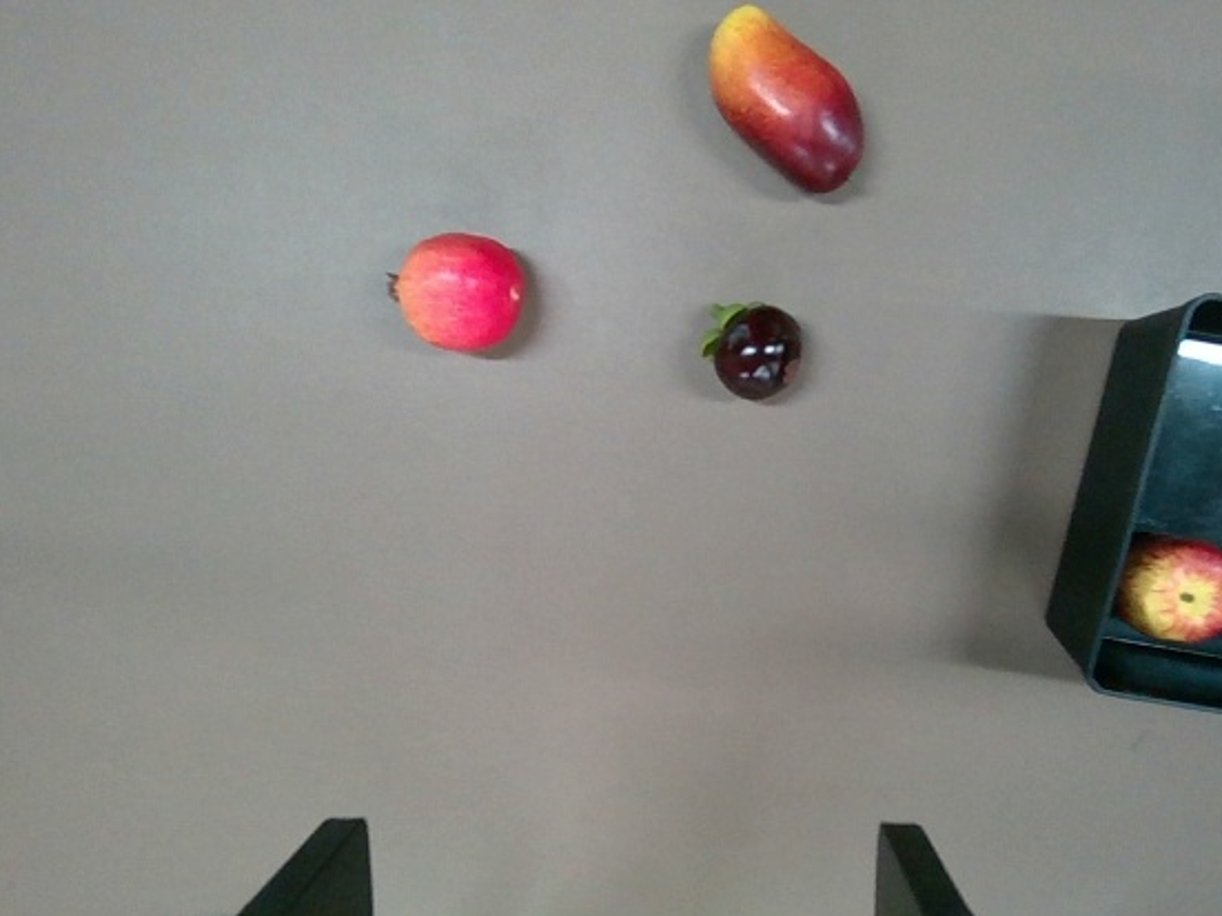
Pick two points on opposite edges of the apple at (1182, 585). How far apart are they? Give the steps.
Actual size ≈ 6.6 cm
Opposite edges: (1175, 642), (1189, 541)
Size in the image = sqrt((1189 - 1175)^2 + (642 - 541)^2) = 102 px
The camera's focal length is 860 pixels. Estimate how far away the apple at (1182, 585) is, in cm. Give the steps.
Distance from the camera = focal length * actual size / size in the image = 860 * 6.6 / 102 = 55.6 cm
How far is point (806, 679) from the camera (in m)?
0.64
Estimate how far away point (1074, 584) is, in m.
0.58
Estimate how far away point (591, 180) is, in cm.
57.8
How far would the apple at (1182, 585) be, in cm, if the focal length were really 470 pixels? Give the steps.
Distance from the camera = focal length * actual size / size in the image = 470 * 6.6 / 102 = 30.4 cm
